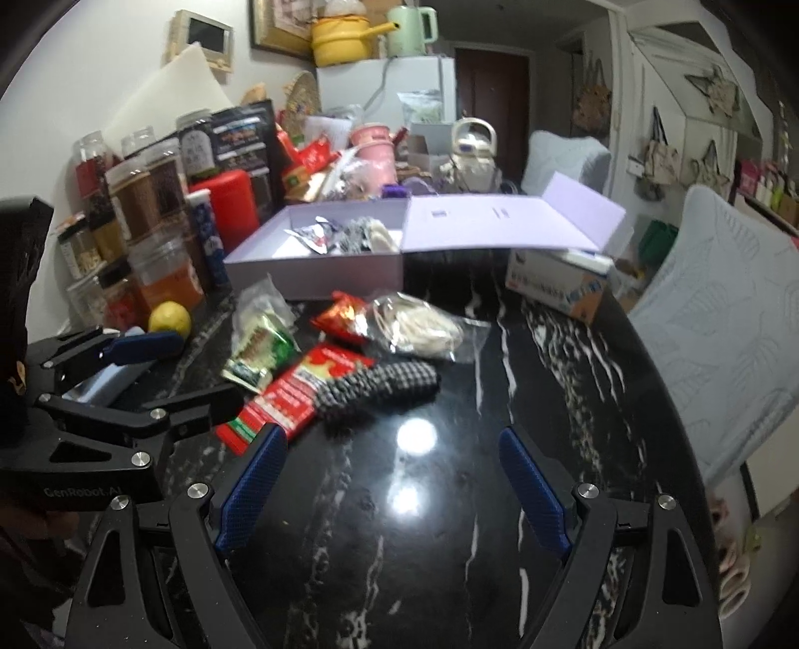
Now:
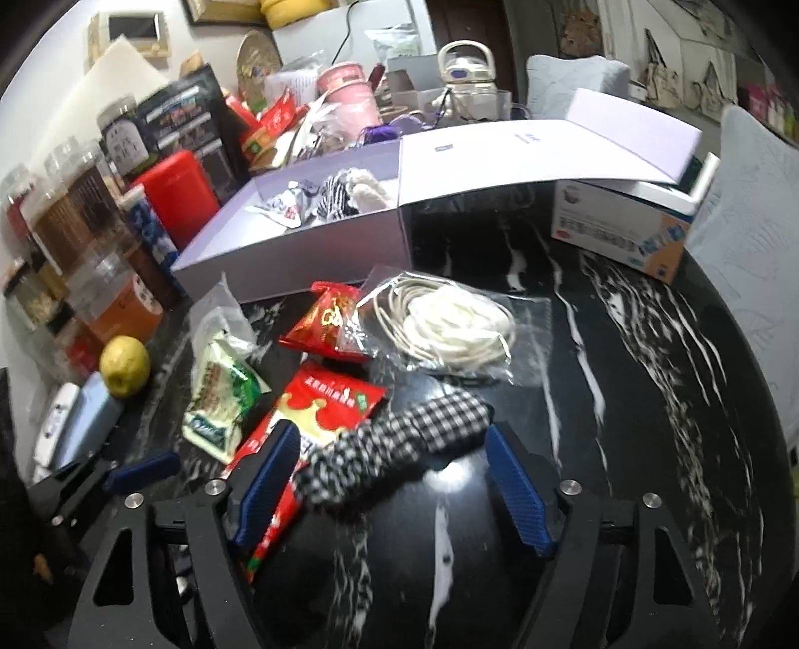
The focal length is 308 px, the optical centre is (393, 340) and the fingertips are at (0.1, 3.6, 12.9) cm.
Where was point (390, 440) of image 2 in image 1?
[377, 379]
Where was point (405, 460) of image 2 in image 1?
[384, 390]
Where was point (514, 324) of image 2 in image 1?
[462, 334]
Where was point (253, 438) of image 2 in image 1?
[282, 379]
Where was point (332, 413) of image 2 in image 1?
[340, 369]
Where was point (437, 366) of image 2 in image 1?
[409, 350]
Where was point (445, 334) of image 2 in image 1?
[416, 332]
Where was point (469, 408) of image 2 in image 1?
[425, 370]
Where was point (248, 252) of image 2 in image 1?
[284, 264]
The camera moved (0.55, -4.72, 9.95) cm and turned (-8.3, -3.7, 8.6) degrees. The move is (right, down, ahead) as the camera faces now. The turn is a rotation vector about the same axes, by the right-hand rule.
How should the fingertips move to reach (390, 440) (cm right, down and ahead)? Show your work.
In image 1: (377, 379)
Lens distortion: small
With the camera's turn undone = (377, 379) rotated by (8.3, 3.7, -8.6) degrees = (400, 335)
Shift in y = 335 − 440 = -105 px
Pixels from centre = 335 − 340 = -5 px
Depth = (focal length × move down − pixels from centre × move ahead) ÷ shift = (308 × (-4.72) − (-5) × 9.95) ÷ (-105) = (-1453.76 − (-49.75)) ÷ (-105) = -1404.01 ÷ (-105) = 13.4 cm
Right of the camera ≈ -0.1 cm
Down from the camera ≈ 4.5 cm
Offset = (right, down, depth) − fingertips = (-0.1, 4.5, 13.4) − (0.1, 3.6, 12.9) = (-0.2, 0.9, 0.5) cm
Would closing now pinch that exact spot? yes
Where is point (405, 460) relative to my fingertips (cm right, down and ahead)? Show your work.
In image 1: (384, 390)
Lens distortion: small
With the camera's turn undone = (384, 390) rotated by (8.3, 3.7, -8.6) degrees = (408, 344)
Shift in y = 344 − 460 = -116 px
Pixels from centre = 344 − 340 = 4 px
Depth = (focal length × move down − pixels from centre × move ahead) ÷ shift = (308 × (-4.72) − 4 × 9.95) ÷ (-116) = (-1453.76 − 39.8) ÷ (-116) = -1493.56 ÷ (-116) = 12.9 cm
Right of the camera ≈ 0.5 cm
Down from the camera ≈ 5.3 cm
Offset = (right, down, depth) − fingertips = (0.5, 5.3, 12.9) − (0.1, 3.6, 12.9) = (0.4, 1.7, 0.0) cm
Would closing now pinch that exact spot? maybe
